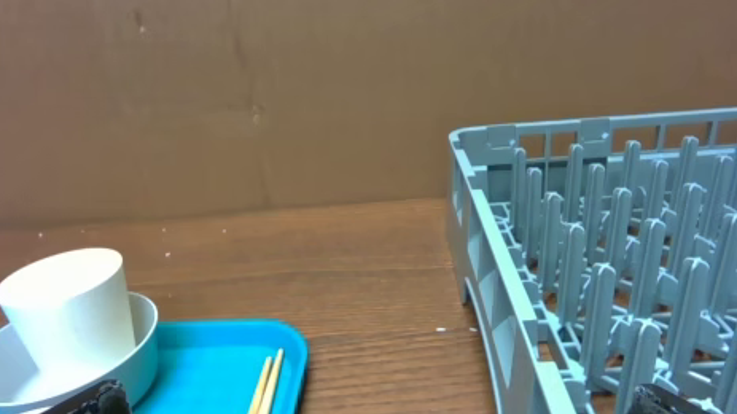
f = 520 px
Is the white cup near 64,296 more or less of a hazard to an arm working on the left side of the view than to one on the right? Return JSON. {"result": "more"}
Does hugging the right side of the frame give more or less clearance from the white plate near 3,382 than hugging the left side? Return JSON. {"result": "more"}
